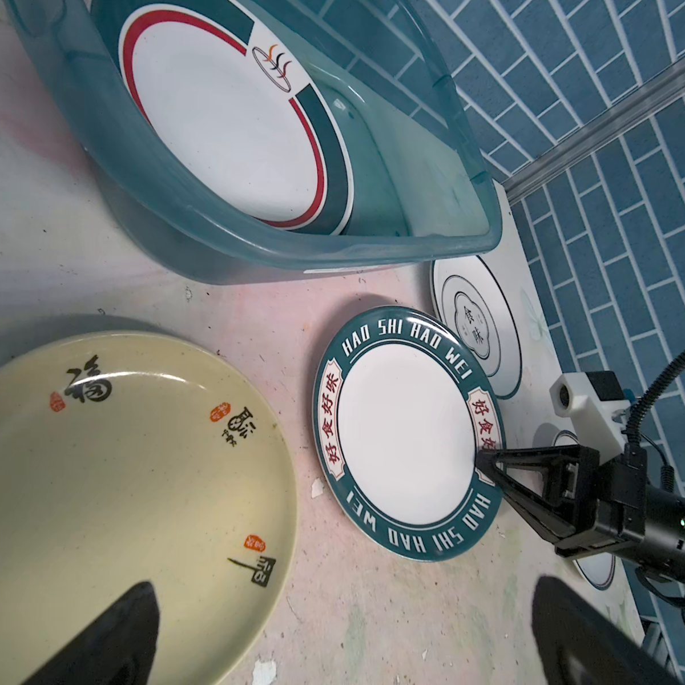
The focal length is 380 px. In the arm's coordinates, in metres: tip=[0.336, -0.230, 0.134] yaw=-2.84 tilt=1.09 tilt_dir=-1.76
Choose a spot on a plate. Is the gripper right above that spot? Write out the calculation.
Plate: at (406, 412)
Spot straight below the gripper: (168, 572)
Error right in the picture ≈ 0.168 m
Error up in the picture ≈ 0.106 m
Picture right, in the arm's axes = (cos(yaw), sin(yaw)) = (cos(-2.84), sin(-2.84)) = (-0.955, -0.297)
Picture up, in the arm's axes = (-sin(yaw), cos(yaw)) = (0.297, -0.955)
Move = error right × picture right + error up × picture up = 0.168 × (-0.955, -0.297) + 0.106 × (0.297, -0.955) = (-0.129, -0.151) m
Target = tip + move = (0.336, -0.230) + (-0.129, -0.151) = (0.207, -0.381) m
Distance to move = √((-0.129)² + (-0.151)²) = 0.199 m
Lined up (within 0.02 m)? 0.199 ≥ 0.02, so no
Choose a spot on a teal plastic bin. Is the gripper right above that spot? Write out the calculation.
Teal plastic bin: at (367, 217)
Spot straight below the gripper: (168, 572)
Error right in the picture ≈ 0.135 m
Error up in the picture ≈ 0.286 m
Picture right, in the arm's axes = (cos(yaw), sin(yaw)) = (cos(-2.84), sin(-2.84)) = (-0.955, -0.297)
Picture up, in the arm's axes = (-sin(yaw), cos(yaw)) = (0.297, -0.955)
Move = error right × picture right + error up × picture up = 0.135 × (-0.955, -0.297) + 0.286 × (0.297, -0.955) = (-0.044, -0.313) m
Target = tip + move = (0.336, -0.230) + (-0.044, -0.313) = (0.292, -0.543) m
Distance to move = √((-0.044)² + (-0.313)²) = 0.316 m
Lined up (within 0.02 m)? 0.316 ≥ 0.02, so no
